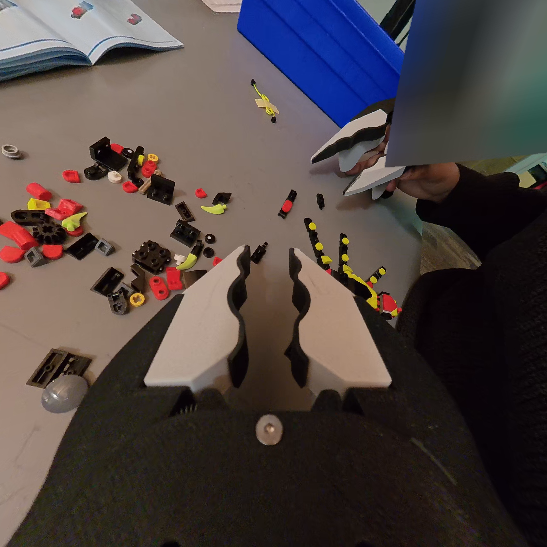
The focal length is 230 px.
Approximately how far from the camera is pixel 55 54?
0.169 m

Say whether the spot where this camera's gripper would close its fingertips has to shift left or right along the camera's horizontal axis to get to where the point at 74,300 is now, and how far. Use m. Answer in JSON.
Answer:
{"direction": "left", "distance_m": 0.108}

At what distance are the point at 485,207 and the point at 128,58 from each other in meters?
0.458

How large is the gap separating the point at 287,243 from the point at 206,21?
1.203ft

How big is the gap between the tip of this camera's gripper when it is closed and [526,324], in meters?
0.186

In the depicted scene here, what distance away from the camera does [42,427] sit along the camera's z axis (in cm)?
10.0

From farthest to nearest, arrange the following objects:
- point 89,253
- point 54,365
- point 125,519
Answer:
point 89,253, point 54,365, point 125,519

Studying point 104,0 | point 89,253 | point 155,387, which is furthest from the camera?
point 104,0

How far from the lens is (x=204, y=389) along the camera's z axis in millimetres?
63

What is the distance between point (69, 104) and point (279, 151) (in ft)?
0.642

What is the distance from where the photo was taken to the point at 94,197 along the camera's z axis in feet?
0.497

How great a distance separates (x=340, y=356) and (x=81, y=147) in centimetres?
21.4

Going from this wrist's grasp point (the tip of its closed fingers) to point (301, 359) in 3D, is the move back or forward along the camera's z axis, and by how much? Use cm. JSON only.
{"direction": "back", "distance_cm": 7.9}

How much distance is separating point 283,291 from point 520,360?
0.169m

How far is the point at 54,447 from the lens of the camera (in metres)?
0.099

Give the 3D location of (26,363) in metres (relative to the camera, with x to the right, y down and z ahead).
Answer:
(-0.114, 0.042, 0.106)

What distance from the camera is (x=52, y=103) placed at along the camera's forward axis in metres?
0.165

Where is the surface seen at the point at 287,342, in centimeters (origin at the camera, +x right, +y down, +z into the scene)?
(1.1, 5.3, 17.6)

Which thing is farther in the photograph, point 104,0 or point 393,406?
point 104,0

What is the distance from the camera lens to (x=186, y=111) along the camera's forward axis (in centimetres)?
23.0

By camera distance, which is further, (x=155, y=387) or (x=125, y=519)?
(x=155, y=387)

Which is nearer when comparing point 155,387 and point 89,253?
point 155,387

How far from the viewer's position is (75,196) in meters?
0.146

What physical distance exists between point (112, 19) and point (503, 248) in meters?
0.441

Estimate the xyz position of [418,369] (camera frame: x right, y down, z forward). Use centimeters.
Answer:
(4.2, 2.8, 6.7)

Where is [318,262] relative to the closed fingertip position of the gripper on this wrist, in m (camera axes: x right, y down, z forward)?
(0.045, 0.003, 0.075)

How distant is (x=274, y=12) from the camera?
13.04 inches
